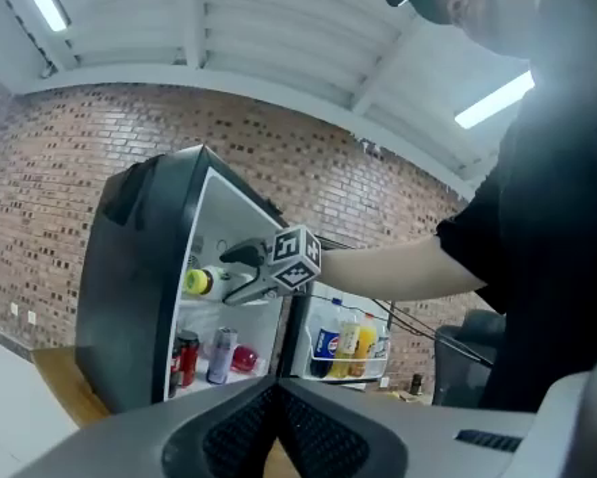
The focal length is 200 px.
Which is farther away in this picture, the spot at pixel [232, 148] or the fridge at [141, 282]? the spot at pixel [232, 148]
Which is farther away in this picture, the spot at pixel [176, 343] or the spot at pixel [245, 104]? the spot at pixel [245, 104]
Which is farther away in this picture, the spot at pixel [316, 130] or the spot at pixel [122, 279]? the spot at pixel [316, 130]
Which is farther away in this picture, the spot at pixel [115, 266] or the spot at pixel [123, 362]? the spot at pixel [115, 266]
